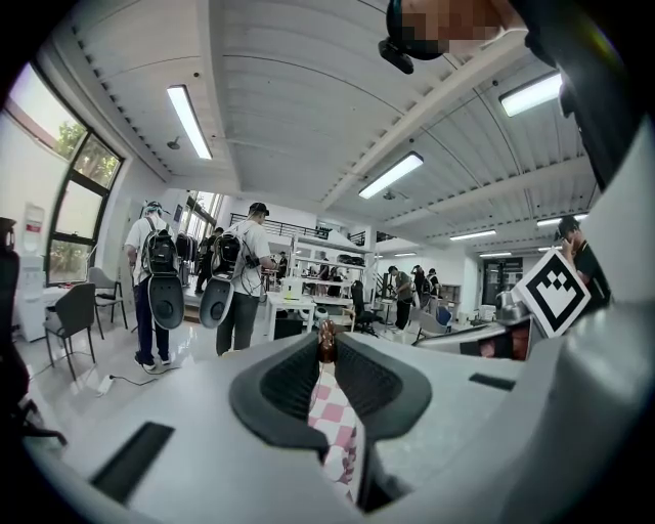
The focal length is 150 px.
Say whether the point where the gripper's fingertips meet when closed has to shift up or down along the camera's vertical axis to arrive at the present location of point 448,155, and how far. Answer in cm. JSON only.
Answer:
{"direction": "up", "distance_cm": 150.4}

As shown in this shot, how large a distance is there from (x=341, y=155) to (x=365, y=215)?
7.681 feet

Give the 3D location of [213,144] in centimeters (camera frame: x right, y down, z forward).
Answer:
(-175.8, -177.8, 171.4)

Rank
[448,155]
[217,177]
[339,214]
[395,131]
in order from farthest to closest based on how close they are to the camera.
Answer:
[339,214], [217,177], [448,155], [395,131]

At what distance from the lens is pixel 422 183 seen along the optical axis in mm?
2351

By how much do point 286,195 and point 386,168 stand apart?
2.225 meters

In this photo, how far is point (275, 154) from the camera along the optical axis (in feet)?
6.719

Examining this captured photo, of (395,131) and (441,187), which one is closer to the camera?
(395,131)

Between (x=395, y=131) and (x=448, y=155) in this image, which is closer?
(x=395, y=131)

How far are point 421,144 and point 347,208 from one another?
2.425 metres

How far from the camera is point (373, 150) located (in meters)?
1.746

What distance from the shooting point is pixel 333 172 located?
8.066ft

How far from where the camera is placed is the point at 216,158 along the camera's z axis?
202.6 centimetres

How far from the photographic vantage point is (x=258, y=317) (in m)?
3.035

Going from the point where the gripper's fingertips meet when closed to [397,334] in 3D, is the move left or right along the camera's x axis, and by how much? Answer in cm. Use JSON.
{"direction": "right", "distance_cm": 156.6}

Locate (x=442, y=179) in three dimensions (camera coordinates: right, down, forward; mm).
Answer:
(1921, -1369, 2088)

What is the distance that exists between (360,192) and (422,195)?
4.711ft

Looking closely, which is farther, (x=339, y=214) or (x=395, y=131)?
(x=339, y=214)

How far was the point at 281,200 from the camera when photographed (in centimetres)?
332.8

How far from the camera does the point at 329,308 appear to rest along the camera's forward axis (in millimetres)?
3512

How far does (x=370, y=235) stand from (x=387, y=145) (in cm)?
285.7

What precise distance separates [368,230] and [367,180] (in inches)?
73.66

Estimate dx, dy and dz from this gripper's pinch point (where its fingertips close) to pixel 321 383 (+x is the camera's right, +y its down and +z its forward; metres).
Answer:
(-0.034, 0.442, 0.421)

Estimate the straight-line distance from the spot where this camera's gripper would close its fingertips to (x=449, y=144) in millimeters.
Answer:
2521

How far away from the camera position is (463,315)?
4.187 metres

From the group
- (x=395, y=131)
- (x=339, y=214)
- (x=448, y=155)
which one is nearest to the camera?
(x=395, y=131)

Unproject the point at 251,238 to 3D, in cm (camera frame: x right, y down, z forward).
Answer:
(-70.9, -20.1, 133.3)
